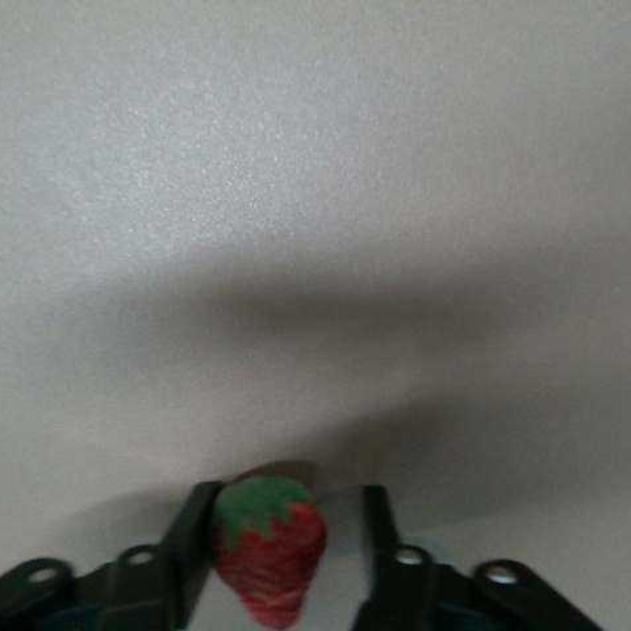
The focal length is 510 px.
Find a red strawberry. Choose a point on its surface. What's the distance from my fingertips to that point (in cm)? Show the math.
Where the fingertips would meet: at (288, 513), depth ≈ 16.4 cm
Red strawberry: at (270, 559), depth ≈ 12.5 cm
Forward = object depth − fingertip depth = 12.5 − 16.4 = -3.9 cm
Right of the fingertips ≈ -0.2 cm
Down from the fingertips ≈ -0.4 cm
Straight-line distance = √(forward² + right² + down²) = √((-3.9)² + (-0.2)² + (-0.4)²) = 3.9 cm
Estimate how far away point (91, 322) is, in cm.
14.0
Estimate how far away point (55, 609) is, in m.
0.10
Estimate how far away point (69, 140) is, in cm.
13.2
